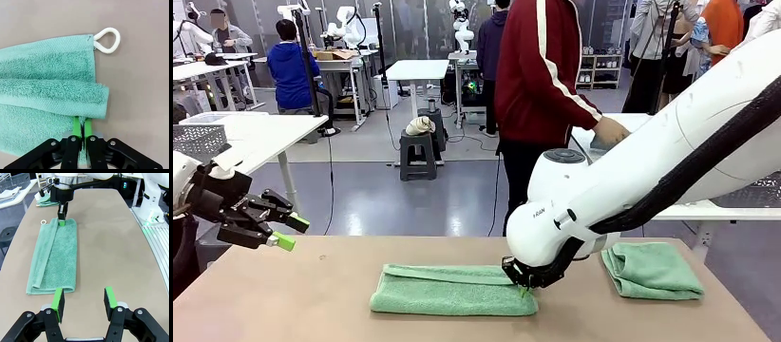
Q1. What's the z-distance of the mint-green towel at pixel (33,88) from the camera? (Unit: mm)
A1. 128mm

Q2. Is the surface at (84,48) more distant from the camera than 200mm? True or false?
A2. false

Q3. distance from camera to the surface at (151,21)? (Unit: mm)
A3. 125mm

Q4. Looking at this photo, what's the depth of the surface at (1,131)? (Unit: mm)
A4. 156mm

